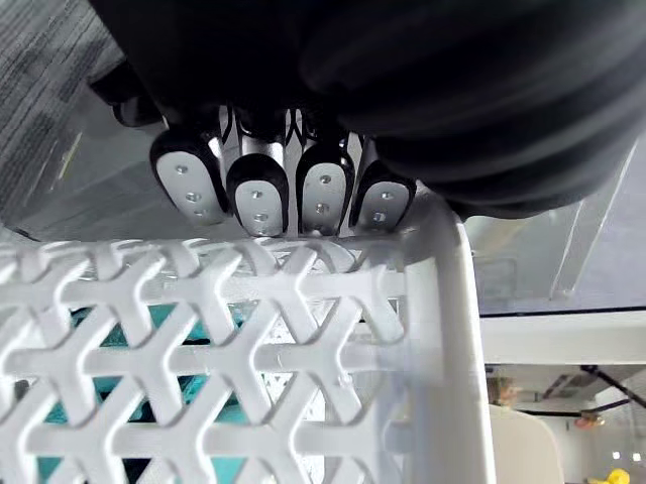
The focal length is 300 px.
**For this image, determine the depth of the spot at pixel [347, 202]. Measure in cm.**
about 10.2 centimeters

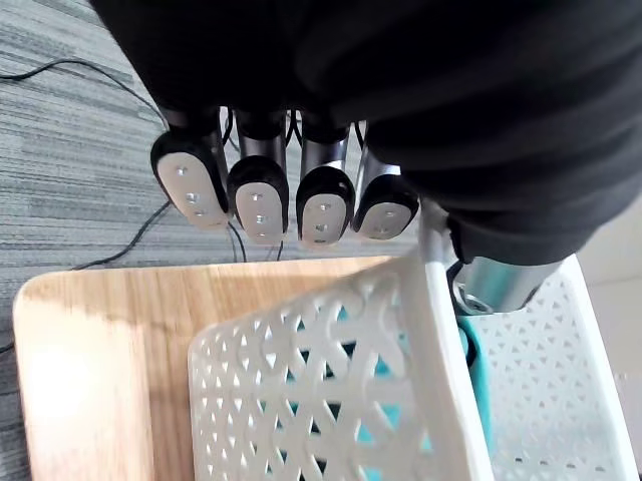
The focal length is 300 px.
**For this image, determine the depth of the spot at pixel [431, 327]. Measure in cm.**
about 7.3 centimeters

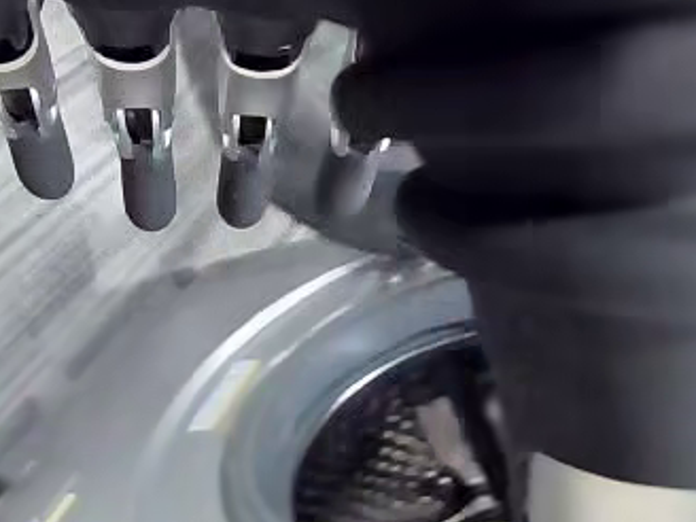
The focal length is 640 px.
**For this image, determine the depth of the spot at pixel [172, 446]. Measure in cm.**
about 59.2 centimeters

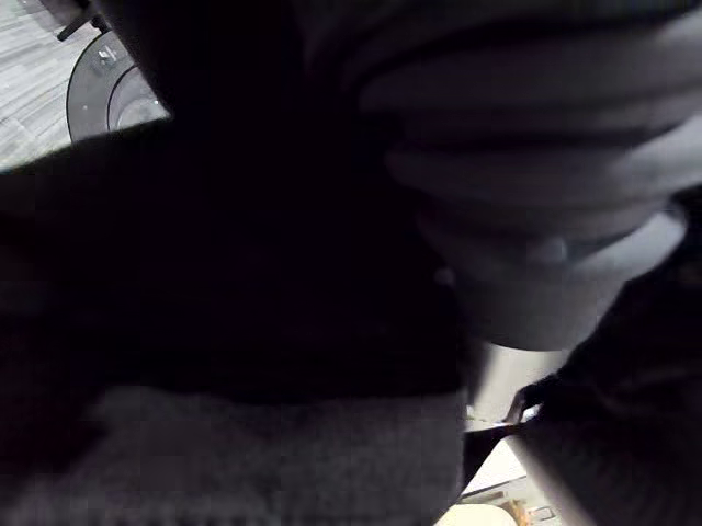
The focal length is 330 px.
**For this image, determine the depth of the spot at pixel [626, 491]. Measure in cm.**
about 7.6 centimeters

